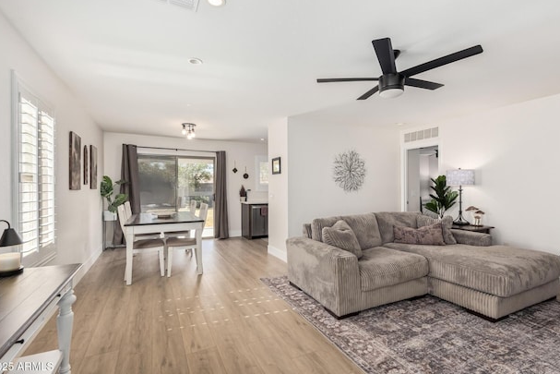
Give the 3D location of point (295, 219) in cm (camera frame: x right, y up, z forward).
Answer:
(27, -55, 482)

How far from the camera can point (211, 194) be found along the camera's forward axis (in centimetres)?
709

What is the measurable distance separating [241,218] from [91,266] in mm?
3476

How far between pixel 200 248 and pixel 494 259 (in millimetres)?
3576

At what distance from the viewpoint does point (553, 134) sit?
144 inches

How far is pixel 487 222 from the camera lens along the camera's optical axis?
173 inches

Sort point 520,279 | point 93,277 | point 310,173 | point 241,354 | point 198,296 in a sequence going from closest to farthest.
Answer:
point 241,354 < point 520,279 < point 198,296 < point 93,277 < point 310,173

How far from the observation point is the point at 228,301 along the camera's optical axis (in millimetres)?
3136

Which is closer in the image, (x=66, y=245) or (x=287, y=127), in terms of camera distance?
(x=66, y=245)

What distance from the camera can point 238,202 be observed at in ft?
24.1

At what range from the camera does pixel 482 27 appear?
2.07 metres

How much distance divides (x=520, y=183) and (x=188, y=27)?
15.3ft

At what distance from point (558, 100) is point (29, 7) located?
5.51 meters

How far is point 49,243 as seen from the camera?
2.69m

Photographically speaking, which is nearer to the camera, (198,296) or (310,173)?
(198,296)

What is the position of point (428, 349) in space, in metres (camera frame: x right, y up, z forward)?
(1.15, -1.26, 2.18)

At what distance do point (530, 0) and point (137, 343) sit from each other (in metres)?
3.71

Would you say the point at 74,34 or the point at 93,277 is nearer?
the point at 74,34

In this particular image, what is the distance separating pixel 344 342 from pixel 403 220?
7.78 ft

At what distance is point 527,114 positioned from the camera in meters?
3.89

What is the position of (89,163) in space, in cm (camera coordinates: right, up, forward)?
(-300, 36, 448)

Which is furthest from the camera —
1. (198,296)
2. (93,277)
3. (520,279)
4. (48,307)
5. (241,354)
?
(93,277)

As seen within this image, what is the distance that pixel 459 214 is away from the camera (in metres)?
4.60
